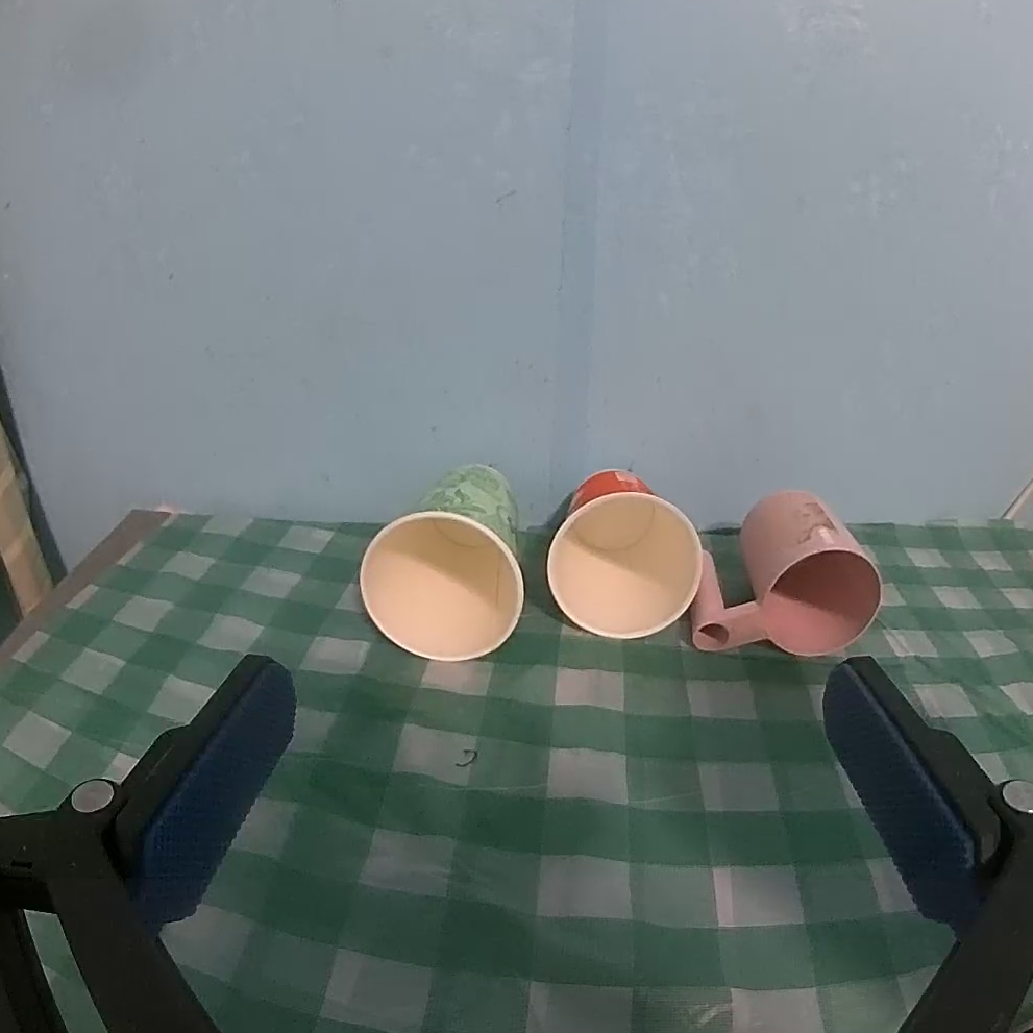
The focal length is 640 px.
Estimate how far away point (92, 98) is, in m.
0.333
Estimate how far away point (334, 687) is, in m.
0.304
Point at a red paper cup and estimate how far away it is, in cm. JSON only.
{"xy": [625, 558], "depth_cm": 39.9}
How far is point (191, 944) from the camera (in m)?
0.159
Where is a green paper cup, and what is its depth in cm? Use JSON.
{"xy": [441, 581], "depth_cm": 37.6}
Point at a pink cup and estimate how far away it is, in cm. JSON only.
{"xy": [817, 586], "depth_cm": 36.7}
